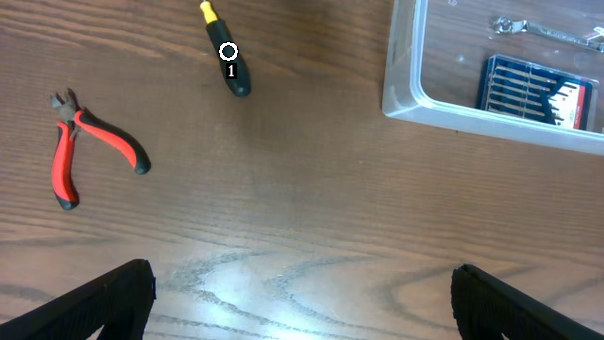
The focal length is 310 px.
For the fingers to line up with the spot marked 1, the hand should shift 0.07 m to the left.
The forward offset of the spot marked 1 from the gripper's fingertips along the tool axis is 0.25 m.
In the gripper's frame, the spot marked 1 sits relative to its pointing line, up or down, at 0.05 m up.
